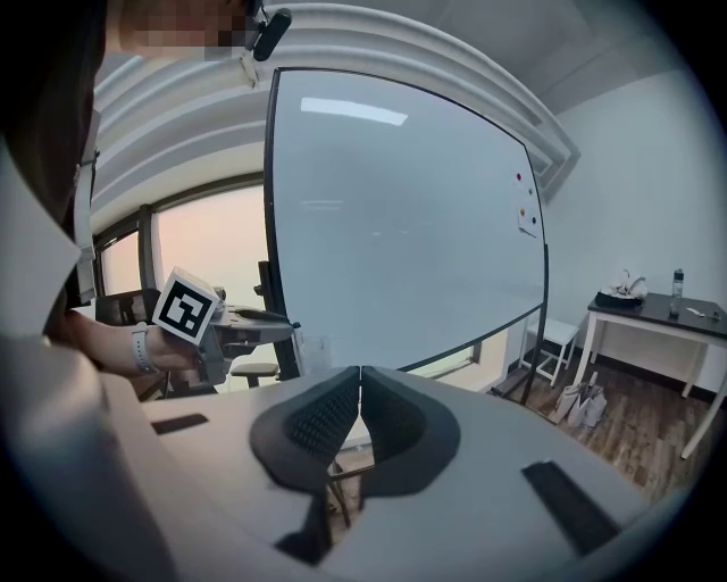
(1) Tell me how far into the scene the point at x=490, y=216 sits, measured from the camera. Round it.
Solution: ~50 centimeters
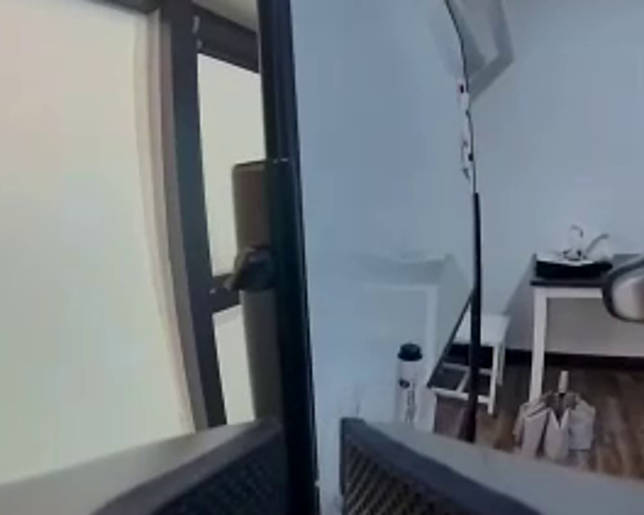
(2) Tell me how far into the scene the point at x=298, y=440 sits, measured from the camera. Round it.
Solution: ~22 centimeters
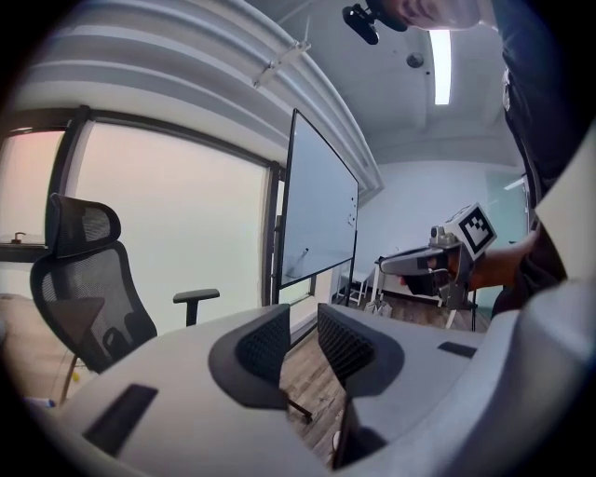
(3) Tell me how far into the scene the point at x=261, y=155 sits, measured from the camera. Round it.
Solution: ~126 centimeters
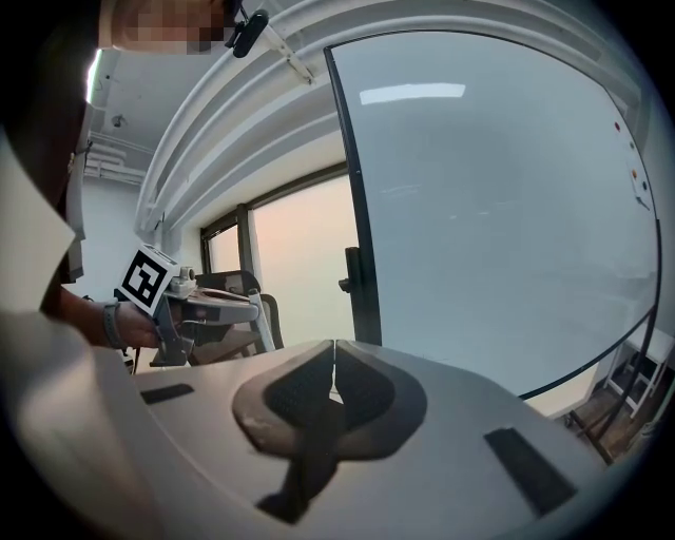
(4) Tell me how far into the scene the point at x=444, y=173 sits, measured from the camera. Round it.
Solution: ~19 centimeters
